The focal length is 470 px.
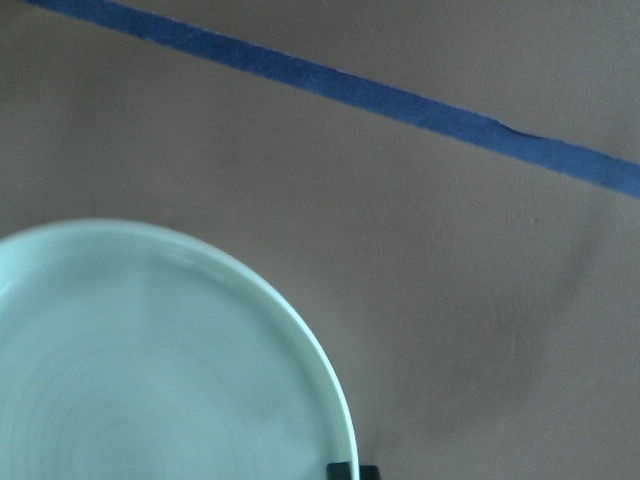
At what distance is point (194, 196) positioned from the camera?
0.171 m

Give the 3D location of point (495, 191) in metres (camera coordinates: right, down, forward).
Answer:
(0.057, -0.017, 0.151)

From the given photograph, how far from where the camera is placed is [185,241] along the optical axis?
6.68 inches

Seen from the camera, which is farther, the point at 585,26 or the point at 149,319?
the point at 149,319

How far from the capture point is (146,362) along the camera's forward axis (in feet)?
0.563

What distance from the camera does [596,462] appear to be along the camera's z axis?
146 mm

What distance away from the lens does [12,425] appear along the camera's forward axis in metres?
0.178

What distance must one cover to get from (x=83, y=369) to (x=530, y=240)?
0.166 m

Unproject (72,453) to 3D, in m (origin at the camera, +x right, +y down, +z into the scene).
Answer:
(-0.094, 0.080, 0.176)

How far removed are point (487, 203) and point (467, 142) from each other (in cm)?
2.1

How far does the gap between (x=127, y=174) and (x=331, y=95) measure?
82 millimetres

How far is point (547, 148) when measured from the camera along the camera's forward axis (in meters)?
0.149

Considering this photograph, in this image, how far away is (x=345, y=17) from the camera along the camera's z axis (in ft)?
0.524

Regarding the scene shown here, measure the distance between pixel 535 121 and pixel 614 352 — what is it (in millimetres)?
77

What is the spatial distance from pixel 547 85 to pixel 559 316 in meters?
0.074

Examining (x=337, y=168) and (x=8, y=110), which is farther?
(x=8, y=110)

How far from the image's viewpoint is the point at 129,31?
0.578 ft

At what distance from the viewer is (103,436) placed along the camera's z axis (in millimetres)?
174

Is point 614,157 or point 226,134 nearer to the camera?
point 614,157

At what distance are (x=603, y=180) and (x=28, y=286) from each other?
204 mm

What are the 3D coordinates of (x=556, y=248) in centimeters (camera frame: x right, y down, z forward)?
(7.5, 0.2, 14.7)
